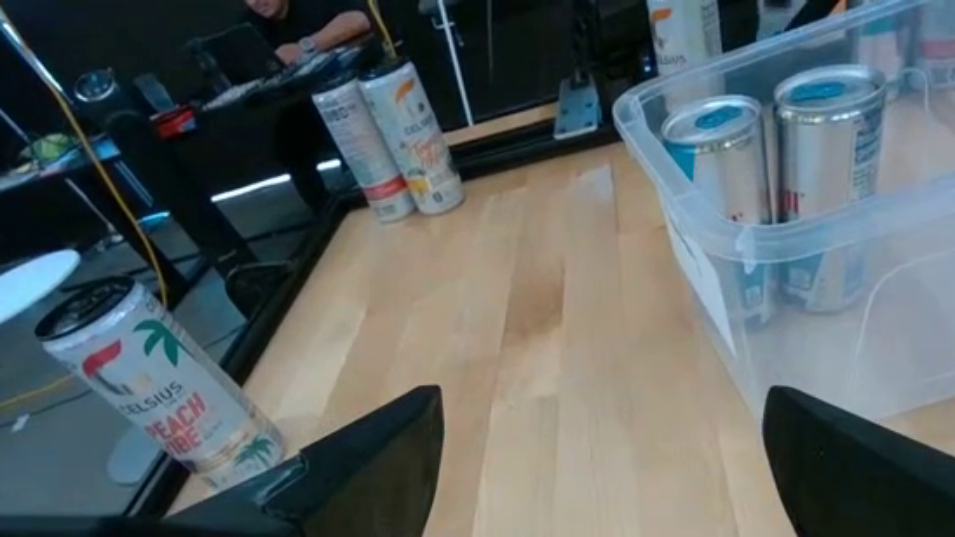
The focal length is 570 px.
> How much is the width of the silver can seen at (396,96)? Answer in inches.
2.1 inches
